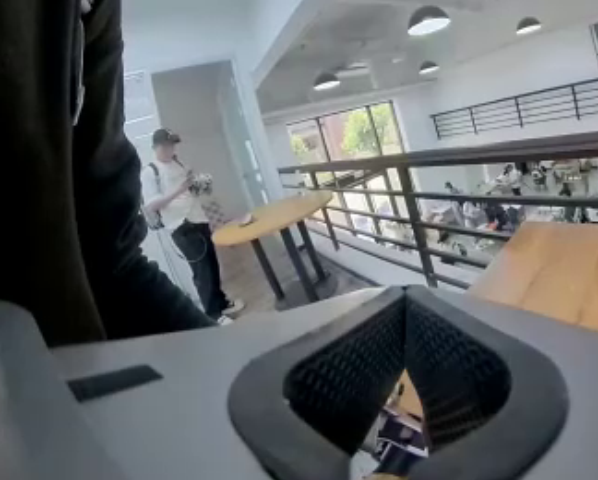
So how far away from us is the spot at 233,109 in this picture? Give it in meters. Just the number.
3.139
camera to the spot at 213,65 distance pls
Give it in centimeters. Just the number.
293.0
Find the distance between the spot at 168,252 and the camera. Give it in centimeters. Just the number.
289.3
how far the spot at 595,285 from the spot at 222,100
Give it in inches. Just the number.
148.4
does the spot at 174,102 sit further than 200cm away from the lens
Yes.
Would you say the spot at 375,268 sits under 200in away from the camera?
Yes.
